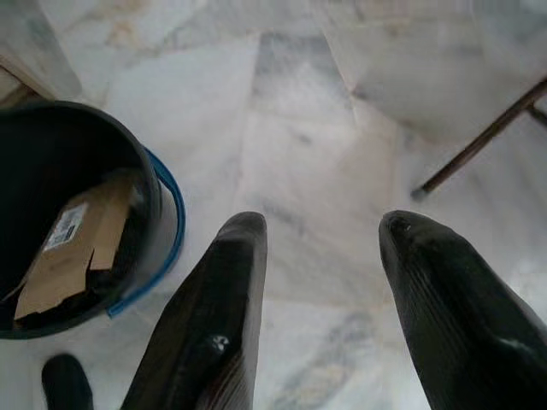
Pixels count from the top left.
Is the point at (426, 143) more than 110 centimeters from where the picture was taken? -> No.
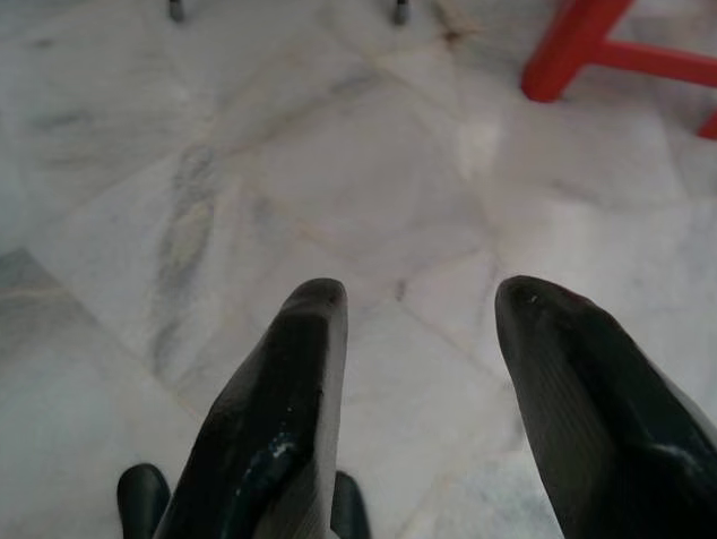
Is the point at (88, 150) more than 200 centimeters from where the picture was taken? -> No.
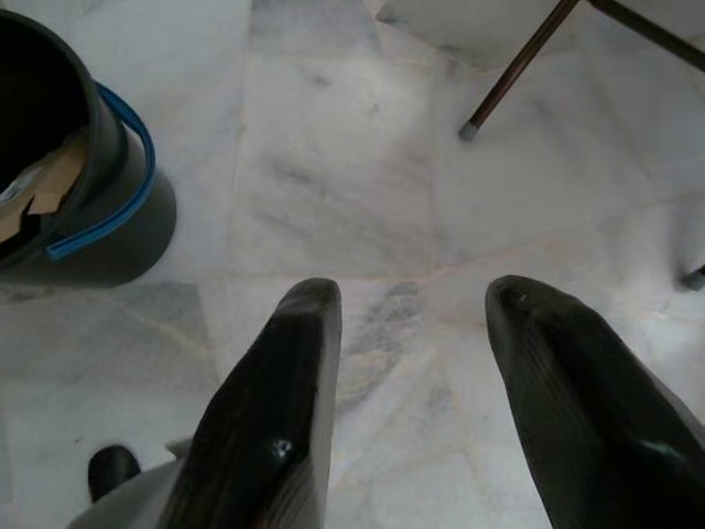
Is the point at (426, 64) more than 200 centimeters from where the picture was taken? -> No.
